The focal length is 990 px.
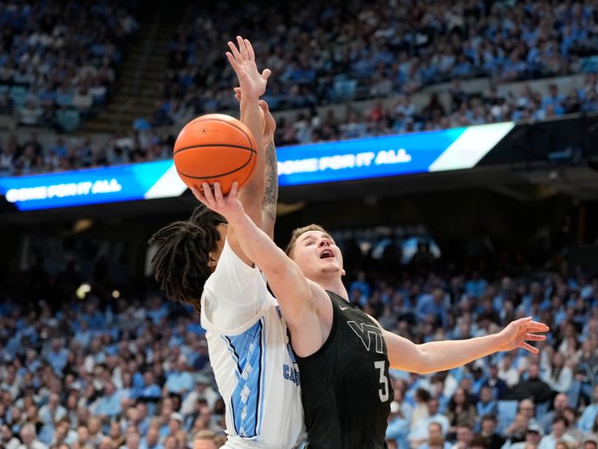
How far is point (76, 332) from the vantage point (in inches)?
830

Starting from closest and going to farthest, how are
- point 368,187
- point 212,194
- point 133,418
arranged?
1. point 212,194
2. point 133,418
3. point 368,187

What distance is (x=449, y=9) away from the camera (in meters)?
23.1

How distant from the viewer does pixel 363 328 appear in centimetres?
415

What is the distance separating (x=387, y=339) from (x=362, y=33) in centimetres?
2044

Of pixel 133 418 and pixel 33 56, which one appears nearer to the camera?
pixel 133 418

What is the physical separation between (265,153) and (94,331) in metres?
17.4

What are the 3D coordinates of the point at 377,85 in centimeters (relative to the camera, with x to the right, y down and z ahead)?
(171, -303, 2161)

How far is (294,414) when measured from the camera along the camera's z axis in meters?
3.94

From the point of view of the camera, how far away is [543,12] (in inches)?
821

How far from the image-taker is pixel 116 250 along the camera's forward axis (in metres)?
26.2

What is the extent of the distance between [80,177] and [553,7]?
417 inches

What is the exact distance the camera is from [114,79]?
27799 mm

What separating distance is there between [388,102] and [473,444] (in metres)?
11.4

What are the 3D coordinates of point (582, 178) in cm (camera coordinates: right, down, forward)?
(488, -80, 1705)

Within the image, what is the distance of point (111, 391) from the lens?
16.5 m

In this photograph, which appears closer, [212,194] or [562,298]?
[212,194]

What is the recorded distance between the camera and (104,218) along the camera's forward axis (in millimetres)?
24077

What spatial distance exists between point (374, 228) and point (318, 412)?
19061mm

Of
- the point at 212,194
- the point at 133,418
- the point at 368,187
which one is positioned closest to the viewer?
the point at 212,194

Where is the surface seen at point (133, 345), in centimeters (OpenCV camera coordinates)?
(-312, 228, 1871)

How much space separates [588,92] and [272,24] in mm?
12419
